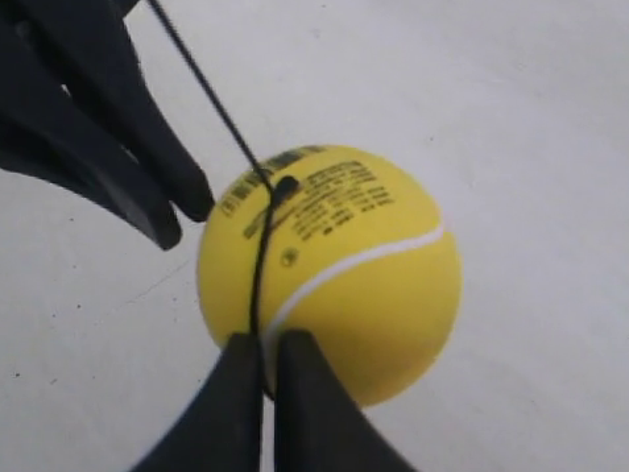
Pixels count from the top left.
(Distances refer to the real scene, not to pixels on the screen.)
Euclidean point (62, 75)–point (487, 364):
0.19 metres
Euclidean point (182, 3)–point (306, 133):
0.17 metres
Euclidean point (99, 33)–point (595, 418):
0.21 metres
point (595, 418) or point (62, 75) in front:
Point (62, 75)
